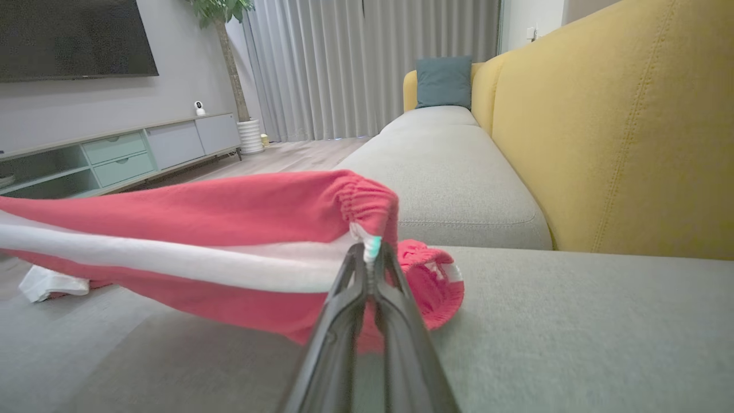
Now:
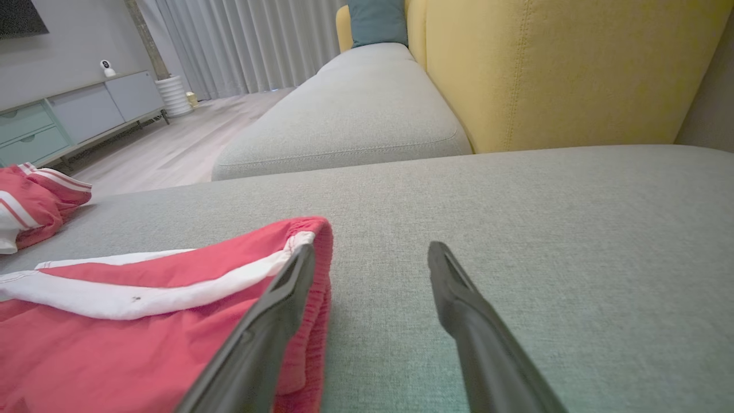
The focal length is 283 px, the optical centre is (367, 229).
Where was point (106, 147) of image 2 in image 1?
[184, 174]
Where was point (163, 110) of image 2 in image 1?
[238, 147]
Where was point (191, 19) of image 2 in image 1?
[275, 74]
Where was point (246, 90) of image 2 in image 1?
[313, 137]
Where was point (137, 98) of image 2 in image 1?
[219, 136]
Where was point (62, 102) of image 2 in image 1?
[156, 133]
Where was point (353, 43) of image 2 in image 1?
[417, 104]
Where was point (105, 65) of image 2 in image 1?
[198, 106]
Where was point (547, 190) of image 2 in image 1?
[681, 331]
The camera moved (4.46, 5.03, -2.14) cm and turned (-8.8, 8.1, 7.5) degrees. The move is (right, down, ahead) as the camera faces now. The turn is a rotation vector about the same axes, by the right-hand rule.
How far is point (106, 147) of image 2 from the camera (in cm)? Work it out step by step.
Match in image 1: (184, 174)
Lens distortion: too large to triangulate
Depth ≈ 233.8 cm
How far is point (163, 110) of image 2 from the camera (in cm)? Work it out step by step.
Match in image 1: (238, 147)
Lens distortion: small
Corrected for the turn = (238, 147) rotated by (8.8, -8.1, -7.5) degrees = (162, 111)
Shift in x = 162 − 163 = -1 px, too small to triangulate
Depth ≈ 267.0 cm
